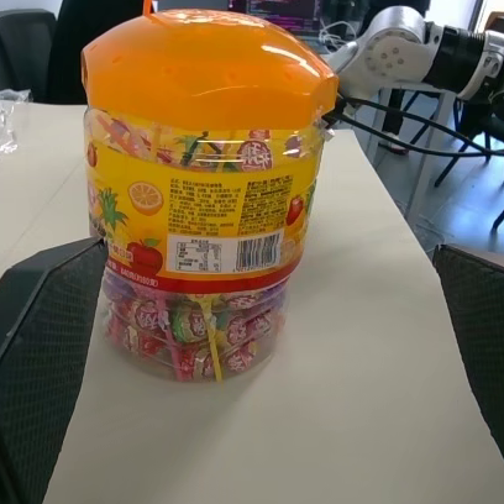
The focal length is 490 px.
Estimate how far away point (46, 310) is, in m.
0.069
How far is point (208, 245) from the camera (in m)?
0.215
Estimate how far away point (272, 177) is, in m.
0.209
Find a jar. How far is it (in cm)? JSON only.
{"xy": [211, 174], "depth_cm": 19.9}
